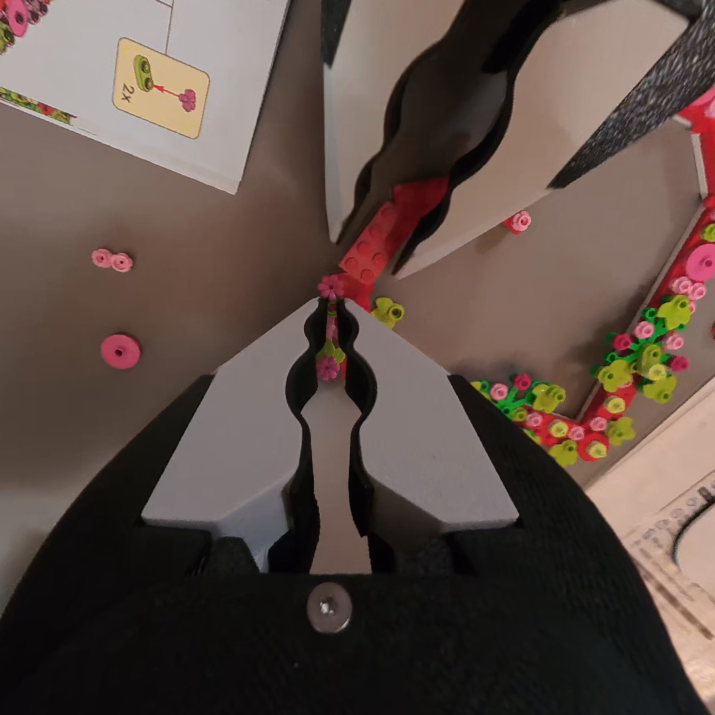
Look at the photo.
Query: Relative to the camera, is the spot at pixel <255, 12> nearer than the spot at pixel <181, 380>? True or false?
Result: true
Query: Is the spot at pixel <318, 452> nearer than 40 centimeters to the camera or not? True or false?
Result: true
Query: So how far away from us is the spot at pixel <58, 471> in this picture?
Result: 18.5 centimeters
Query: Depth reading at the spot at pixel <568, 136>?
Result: 10.0 centimeters
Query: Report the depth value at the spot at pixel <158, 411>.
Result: 18.1 centimeters
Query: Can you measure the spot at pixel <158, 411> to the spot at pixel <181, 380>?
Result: 2.0 centimeters
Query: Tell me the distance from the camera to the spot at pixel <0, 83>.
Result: 12.8 centimeters
